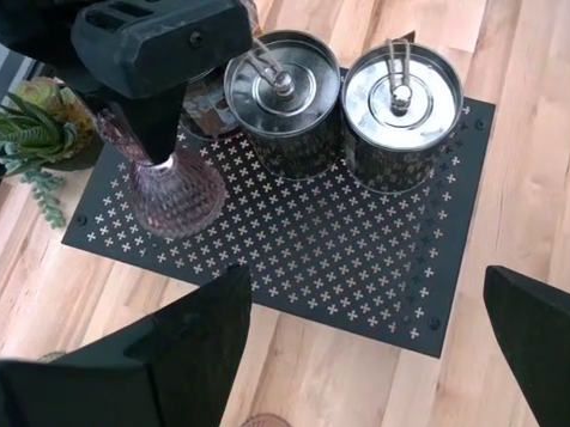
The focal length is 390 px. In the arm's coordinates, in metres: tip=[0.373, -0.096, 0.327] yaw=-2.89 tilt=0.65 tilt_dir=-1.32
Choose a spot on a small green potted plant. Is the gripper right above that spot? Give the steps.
Small green potted plant: at (23, 120)
Where the gripper would land: (353, 319)
Gap right in the image ≈ -0.325 m
Gap up in the image ≈ 0.194 m
Image right, in the arm's axes = (cos(yaw), sin(yaw)) = (cos(-2.89), sin(-2.89)) = (-0.969, -0.249)
Image up, in the arm's axes = (-sin(yaw), cos(yaw)) = (0.249, -0.969)
Move = gap right × image right + gap up × image up = -0.325 × (-0.969, -0.249) + 0.194 × (0.249, -0.969) = (0.363, -0.107) m
Goal = tip + move = (0.373, -0.096) + (0.363, -0.107) = (0.736, -0.203) m
Length of the move = √(0.363² + (-0.107)²) = 0.378 m
Lined up (within 0.02 m)? 0.378 ≥ 0.02, so no
